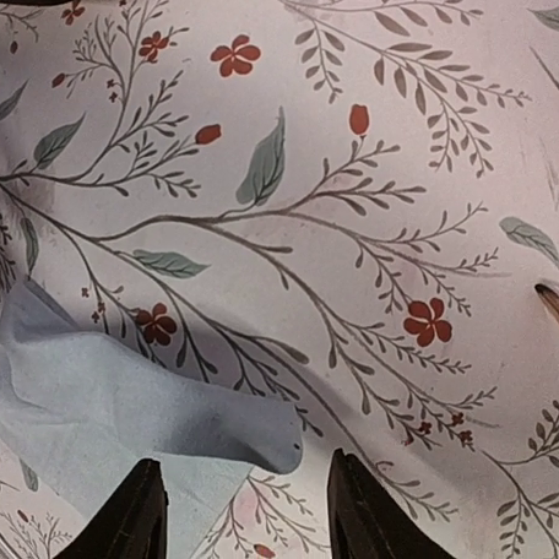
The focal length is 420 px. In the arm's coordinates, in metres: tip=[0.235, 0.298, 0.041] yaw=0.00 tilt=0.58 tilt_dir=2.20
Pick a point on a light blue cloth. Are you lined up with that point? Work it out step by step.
Light blue cloth: pixel (80, 405)
Spot straight below the gripper: (257, 463)
Error right in the image: about -0.070 m
Error up in the image: about 0.004 m
Image right, in the arm's axes = (cos(yaw), sin(yaw)) = (cos(0.00), sin(0.00)) = (1.000, 0.000)
Image up, in the arm's axes = (-sin(yaw), cos(yaw)) = (0.000, 1.000)
Move = error right * image right + error up * image up = -0.070 * (1.000, 0.000) + 0.004 * (0.000, 1.000) = (-0.070, 0.004) m
Goal = tip + move = (0.235, 0.298) + (-0.070, 0.004) = (0.165, 0.302) m
Distance to move = sqrt((-0.070)^2 + 0.004^2) = 0.070 m
Lined up (within 0.02 m)? 0.070 >= 0.02, so no
